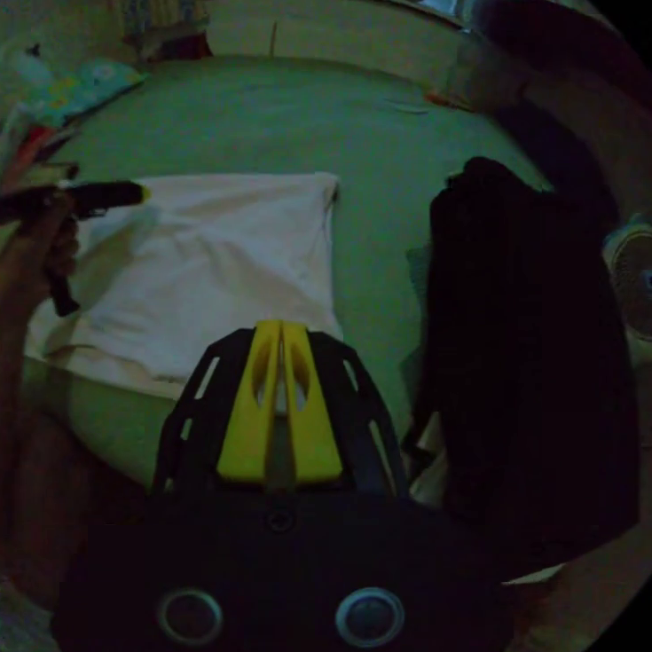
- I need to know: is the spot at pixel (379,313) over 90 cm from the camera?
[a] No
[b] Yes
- a
